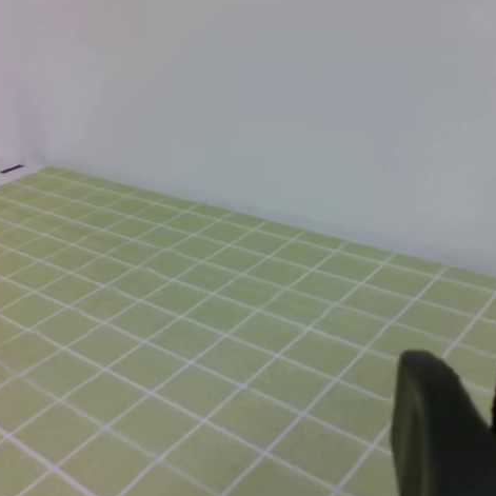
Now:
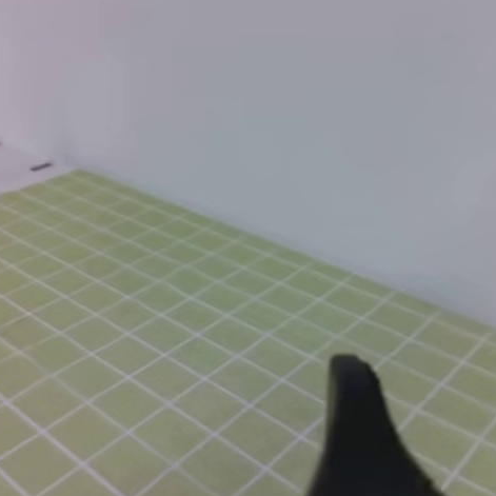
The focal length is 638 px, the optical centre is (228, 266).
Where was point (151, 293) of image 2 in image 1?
[129, 279]
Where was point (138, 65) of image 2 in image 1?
[99, 44]
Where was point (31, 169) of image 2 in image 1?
[0, 171]
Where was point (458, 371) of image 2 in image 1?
[474, 328]
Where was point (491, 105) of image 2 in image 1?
[482, 28]
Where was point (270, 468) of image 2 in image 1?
[269, 451]
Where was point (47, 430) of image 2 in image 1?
[14, 433]
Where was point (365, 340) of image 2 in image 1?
[368, 306]
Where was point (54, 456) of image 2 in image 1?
[21, 461]
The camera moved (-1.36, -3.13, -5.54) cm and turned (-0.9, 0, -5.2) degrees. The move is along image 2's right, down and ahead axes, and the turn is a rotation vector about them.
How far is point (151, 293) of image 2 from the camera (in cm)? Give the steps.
Same point in image 1: (129, 279)
Lens distortion: small
Corrected for the turn = (129, 279) rotated by (0.9, 0, 5.2) degrees = (129, 260)
Disparity in y = 260 - 293 = -33 px
Pixels from centre = 260 - 266 = -6 px
Depth = (focal length * move down - pixels from centre * move ahead) / disparity = (638 * (-3.13) - (-6) * (-5.54)) / (-33) = (-1996.94 - 33.24) / (-33) = -2030.18 / (-33) = 61.5 cm
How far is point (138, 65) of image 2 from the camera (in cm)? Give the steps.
Same point in image 1: (99, 44)
Lens distortion: small
Corrected for the turn = (99, 44) rotated by (0.9, 0, 5.2) degrees = (119, 22)
Disparity in y = 22 - 65 = -43 px
Pixels from centre = 22 - 266 = -244 px
Depth = (focal length * move down - pixels from centre * move ahead) / disparity = (638 * (-3.13) - (-244) * (-5.54)) / (-43) = (-1996.94 - 1351.76) / (-43) = -3348.7 / (-43) = 77.9 cm
